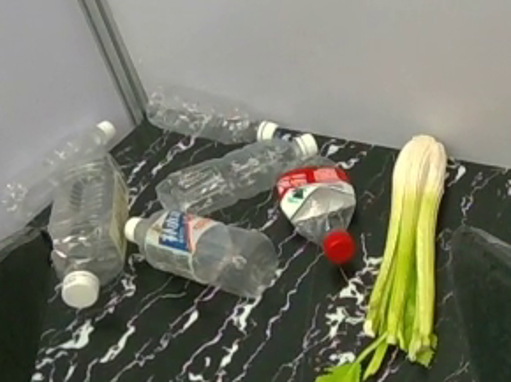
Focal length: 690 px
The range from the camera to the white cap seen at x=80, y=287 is 30.0 inches.
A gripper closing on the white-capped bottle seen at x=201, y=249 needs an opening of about 2.6 inches.
